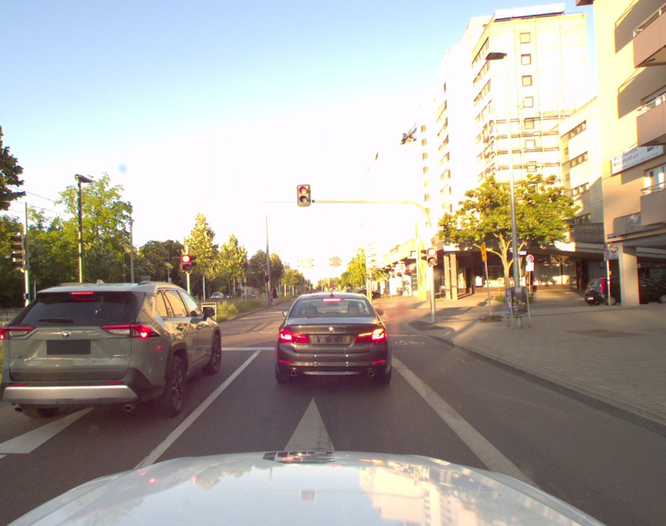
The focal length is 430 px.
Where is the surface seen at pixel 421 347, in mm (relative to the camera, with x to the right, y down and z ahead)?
(2205, 2160, 11155)

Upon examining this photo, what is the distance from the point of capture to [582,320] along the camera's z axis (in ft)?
48.3

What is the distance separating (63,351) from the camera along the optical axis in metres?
4.23

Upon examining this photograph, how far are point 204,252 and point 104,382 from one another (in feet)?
78.5

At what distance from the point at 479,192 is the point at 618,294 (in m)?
13.7

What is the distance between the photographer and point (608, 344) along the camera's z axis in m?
9.43

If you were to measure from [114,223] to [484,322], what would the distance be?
231 ft

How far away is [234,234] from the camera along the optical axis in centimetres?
3669

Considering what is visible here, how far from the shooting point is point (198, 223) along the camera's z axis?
92.0ft

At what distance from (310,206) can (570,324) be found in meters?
10.3

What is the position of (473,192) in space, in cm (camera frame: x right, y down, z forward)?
(1065, -529, 3486)

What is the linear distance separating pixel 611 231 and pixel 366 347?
61.2 feet

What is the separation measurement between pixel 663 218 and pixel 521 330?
21.8 feet

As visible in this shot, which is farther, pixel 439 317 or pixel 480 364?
pixel 439 317

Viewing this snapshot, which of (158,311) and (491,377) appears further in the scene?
(491,377)

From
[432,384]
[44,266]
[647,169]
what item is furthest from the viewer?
[44,266]

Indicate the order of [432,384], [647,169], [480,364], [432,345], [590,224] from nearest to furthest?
[432,384] < [480,364] < [432,345] < [647,169] < [590,224]

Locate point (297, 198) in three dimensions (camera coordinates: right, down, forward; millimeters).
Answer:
(-1606, -2682, 18448)

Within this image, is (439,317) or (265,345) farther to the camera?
(439,317)

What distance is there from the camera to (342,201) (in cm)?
1853

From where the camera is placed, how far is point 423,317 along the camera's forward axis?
21751 mm

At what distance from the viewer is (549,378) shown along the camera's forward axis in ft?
21.9

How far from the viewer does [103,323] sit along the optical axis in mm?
4213
